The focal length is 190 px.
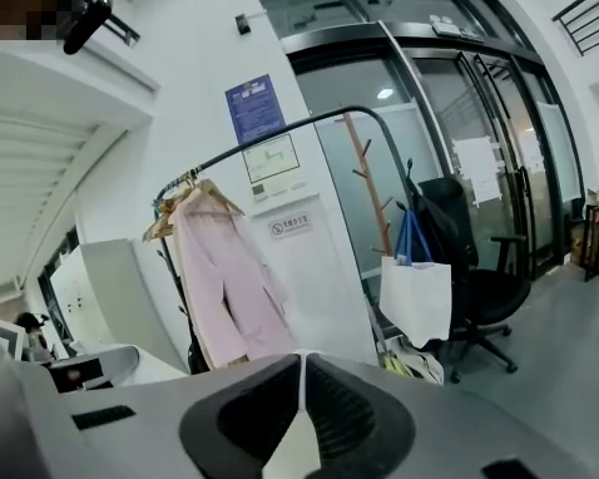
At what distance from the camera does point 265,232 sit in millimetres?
1131

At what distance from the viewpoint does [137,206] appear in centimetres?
120.4

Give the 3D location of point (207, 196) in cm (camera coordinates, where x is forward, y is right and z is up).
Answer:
(69.5, -35.5, 17.2)

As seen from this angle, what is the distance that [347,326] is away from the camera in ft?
3.630

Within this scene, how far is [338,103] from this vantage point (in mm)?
1391

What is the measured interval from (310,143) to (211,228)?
29.35 inches

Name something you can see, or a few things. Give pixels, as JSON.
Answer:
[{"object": "cloth", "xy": [296, 453]}, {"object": "office chair", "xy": [480, 277]}]

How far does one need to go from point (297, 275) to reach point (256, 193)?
54.0cm

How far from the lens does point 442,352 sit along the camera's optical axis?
102.6 centimetres

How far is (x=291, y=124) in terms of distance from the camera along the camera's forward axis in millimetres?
660

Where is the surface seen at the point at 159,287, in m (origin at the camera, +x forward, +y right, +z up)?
(1.235, -1.074, -0.345)

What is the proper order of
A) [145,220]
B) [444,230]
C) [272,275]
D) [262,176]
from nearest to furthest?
[444,230]
[272,275]
[262,176]
[145,220]

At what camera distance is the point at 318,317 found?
3.703ft

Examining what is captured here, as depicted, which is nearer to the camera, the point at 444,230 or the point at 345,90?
the point at 444,230

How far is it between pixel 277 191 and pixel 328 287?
643 mm

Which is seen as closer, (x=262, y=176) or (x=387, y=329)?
(x=262, y=176)

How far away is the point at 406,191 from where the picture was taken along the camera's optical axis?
2.046 ft

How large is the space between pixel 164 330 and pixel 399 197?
2.145m
